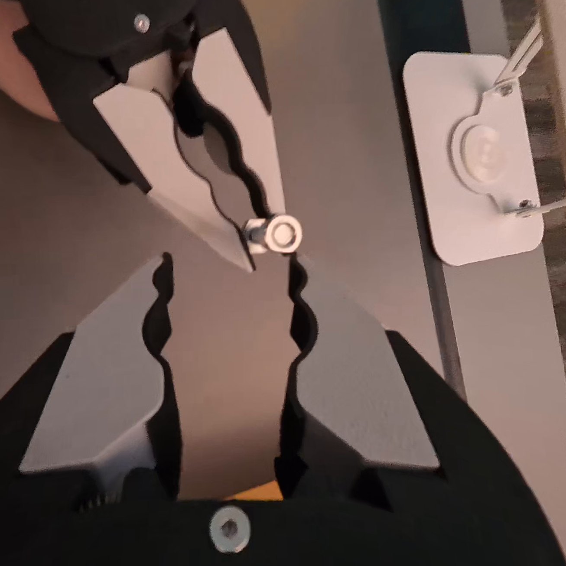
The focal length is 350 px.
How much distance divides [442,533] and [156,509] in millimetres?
43

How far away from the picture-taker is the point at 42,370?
0.073m

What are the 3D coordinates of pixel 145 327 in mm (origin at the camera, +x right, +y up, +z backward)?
(-38, -12, -90)

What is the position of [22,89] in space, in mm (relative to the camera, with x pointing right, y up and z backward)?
(-135, 99, -161)

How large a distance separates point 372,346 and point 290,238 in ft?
0.230

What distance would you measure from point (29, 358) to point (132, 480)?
22.9 cm

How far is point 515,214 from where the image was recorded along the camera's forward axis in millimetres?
423

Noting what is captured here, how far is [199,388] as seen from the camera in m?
0.274

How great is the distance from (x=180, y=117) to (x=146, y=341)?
0.139 meters

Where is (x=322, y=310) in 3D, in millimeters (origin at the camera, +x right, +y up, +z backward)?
(10, -8, -103)

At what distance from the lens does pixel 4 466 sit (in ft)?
0.180

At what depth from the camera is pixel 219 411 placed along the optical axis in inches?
11.06

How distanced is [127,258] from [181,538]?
241 millimetres

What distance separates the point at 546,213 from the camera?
1658 millimetres

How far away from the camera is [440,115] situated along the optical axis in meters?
0.399

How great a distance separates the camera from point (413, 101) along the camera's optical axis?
38.4 centimetres

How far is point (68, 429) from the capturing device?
0.062 metres

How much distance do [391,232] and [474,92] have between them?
0.197 metres
